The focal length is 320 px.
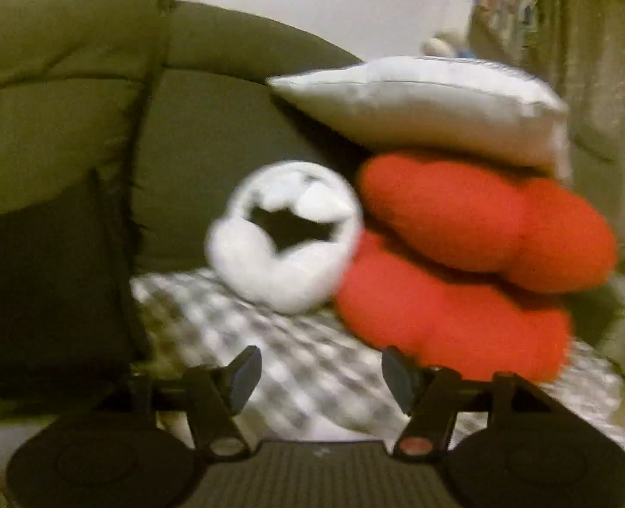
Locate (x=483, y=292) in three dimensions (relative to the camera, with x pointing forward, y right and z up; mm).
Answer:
(285, 167, -36)

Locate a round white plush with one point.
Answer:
[281, 240]

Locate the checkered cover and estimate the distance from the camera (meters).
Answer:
[316,399], 0.235 meters

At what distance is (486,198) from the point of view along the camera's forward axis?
256mm

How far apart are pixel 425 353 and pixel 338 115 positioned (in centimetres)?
29.5

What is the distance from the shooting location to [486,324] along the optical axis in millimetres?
268

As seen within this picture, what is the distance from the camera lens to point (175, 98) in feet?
1.168

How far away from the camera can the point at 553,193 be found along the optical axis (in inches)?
9.82

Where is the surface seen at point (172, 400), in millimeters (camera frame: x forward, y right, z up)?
(82, -41, -42)

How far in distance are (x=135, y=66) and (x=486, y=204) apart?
418 millimetres

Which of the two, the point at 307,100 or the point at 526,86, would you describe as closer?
the point at 526,86

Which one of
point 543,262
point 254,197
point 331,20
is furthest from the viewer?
point 331,20

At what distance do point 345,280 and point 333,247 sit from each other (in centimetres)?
3.6

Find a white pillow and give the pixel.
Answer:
(419,101)

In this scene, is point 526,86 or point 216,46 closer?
point 526,86

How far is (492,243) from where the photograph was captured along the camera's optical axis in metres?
0.264

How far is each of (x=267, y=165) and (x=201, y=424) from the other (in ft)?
1.278

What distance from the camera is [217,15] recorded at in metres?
0.381

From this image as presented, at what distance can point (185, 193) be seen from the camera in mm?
377

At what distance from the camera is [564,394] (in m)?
0.270
